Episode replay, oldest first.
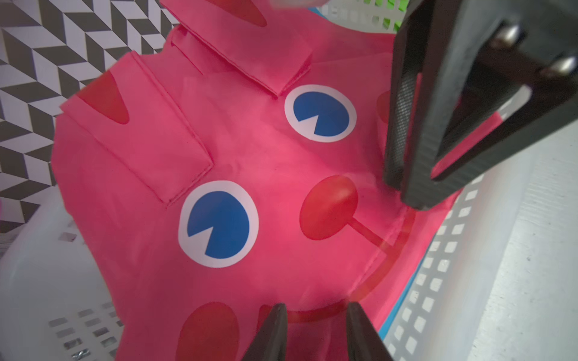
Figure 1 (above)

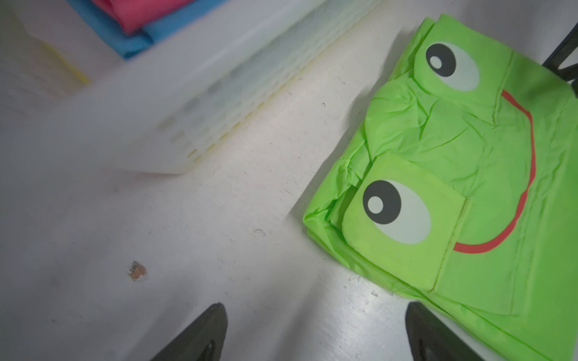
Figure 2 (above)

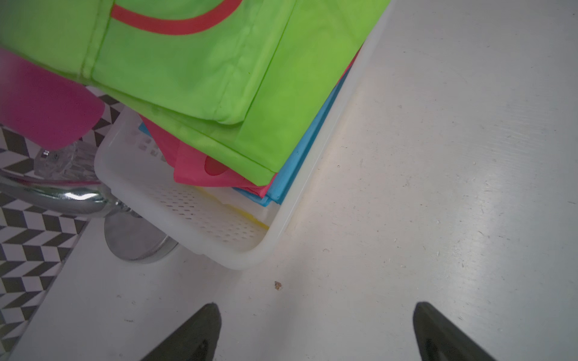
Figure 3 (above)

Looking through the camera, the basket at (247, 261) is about 17.8 cm away.
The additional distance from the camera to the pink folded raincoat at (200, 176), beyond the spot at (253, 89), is 5.2 cm.
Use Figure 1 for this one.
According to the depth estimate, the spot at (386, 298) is 10.2 cm from the camera.
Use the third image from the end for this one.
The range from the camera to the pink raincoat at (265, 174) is 13.1 cm.
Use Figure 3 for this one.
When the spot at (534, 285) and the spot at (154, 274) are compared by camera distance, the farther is the spot at (154, 274).
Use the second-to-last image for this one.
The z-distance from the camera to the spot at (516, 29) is 23.4 cm.
